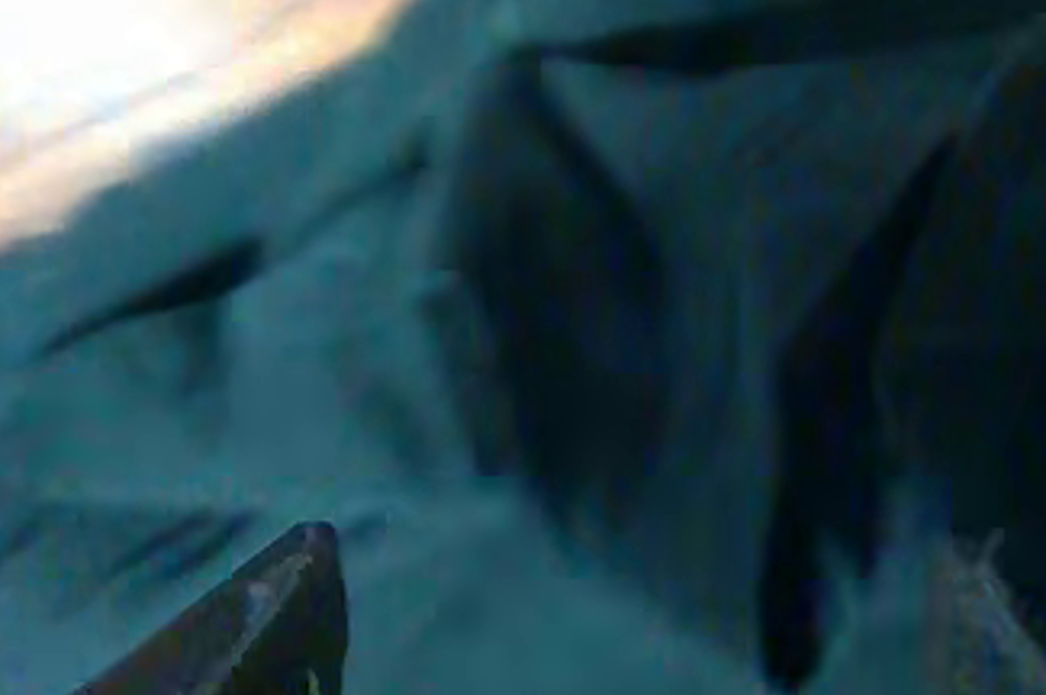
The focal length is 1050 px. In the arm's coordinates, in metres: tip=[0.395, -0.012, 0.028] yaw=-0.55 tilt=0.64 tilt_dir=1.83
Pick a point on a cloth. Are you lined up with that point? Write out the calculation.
Cloth: at (1005, 172)
Going straight down, the gripper lands at: (754, 529)
Gap right in the picture ≈ 0.027 m
Gap up in the picture ≈ 0.041 m
Picture right, in the arm's axes = (cos(yaw), sin(yaw)) = (cos(-0.55), sin(-0.55)) = (0.853, -0.523)
Picture up, in the arm's axes = (-sin(yaw), cos(yaw)) = (0.523, 0.853)
Move = gap right × picture right + gap up × picture up = 0.027 × (0.853, -0.523) + 0.041 × (0.523, 0.853) = (0.044, 0.021) m
Target = tip + move = (0.395, -0.012) + (0.044, 0.021) = (0.439, 0.009) m
Length of the move = √(0.044² + 0.021²) = 0.049 m
Lined up (within 0.02 m)? 0.049 ≥ 0.02, so no
